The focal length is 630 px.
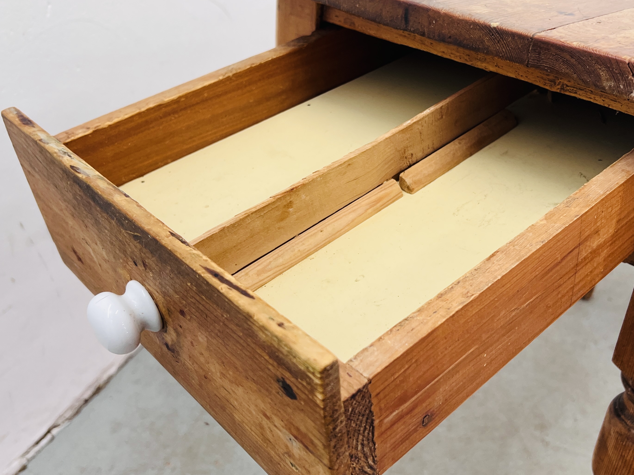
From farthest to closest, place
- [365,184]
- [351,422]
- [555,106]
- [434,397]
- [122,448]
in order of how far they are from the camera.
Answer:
[122,448] > [555,106] > [365,184] > [434,397] > [351,422]

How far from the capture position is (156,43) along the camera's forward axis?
3.94ft

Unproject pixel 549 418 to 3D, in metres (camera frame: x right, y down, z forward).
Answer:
(0.45, 0.35, 1.20)

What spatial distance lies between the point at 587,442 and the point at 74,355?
0.98m

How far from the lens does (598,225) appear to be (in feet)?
1.57

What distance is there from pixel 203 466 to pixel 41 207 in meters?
0.69

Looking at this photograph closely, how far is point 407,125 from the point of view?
603mm

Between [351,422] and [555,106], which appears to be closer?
[351,422]

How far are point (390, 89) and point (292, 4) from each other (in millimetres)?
171

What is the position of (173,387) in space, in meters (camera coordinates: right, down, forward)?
(-0.29, 0.30, 1.30)

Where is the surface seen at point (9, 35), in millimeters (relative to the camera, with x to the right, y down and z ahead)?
(-452, -299, 973)

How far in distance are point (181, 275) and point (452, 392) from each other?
0.20 metres

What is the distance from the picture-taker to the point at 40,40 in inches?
39.9

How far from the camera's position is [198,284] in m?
0.37

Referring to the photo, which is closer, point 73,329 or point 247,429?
point 247,429

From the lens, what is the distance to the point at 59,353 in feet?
3.95

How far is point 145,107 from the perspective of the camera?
63 cm

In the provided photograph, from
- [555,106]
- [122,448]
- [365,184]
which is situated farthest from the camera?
[122,448]

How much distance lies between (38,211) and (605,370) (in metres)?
1.14

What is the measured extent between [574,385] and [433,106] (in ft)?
2.84

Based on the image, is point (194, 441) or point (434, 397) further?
point (194, 441)

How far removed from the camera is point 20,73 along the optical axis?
3.30ft

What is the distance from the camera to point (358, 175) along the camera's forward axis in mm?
579
